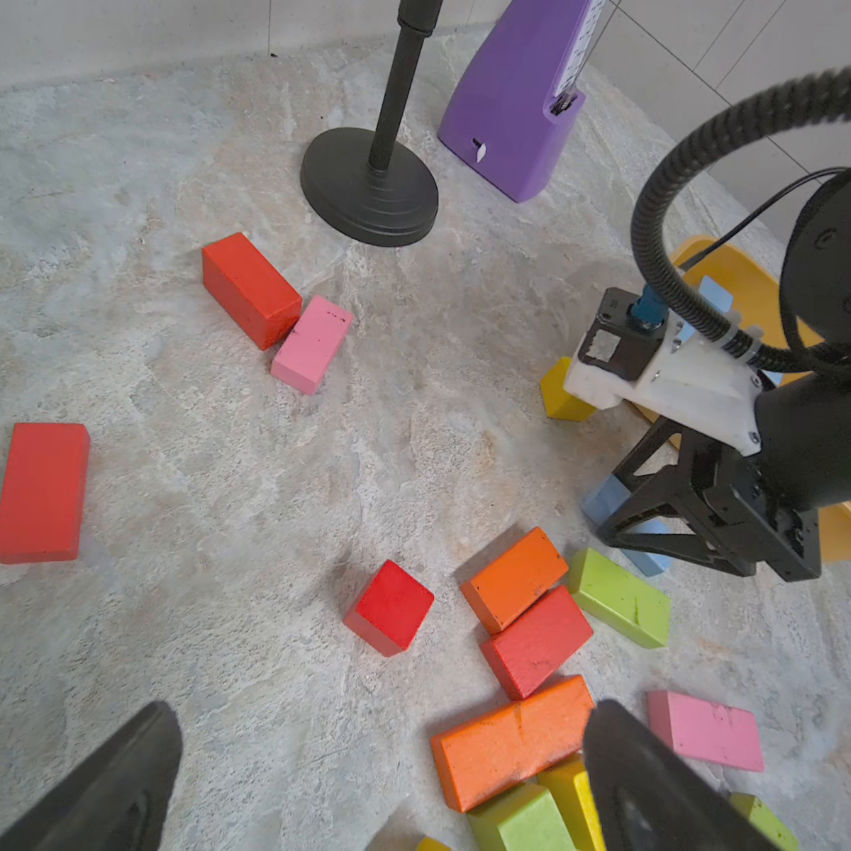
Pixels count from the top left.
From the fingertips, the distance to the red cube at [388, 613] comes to 4.8 inches.
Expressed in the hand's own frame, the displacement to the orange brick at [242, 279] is 3.3 inches to the left, 1.7 inches up and 8.7 inches forward.
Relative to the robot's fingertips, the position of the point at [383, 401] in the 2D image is higher.
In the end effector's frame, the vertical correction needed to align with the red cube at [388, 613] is 2.9 inches down.
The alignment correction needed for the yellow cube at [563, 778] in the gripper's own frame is 3.1 inches to the right and 5.3 inches down.
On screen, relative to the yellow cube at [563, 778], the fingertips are higher.
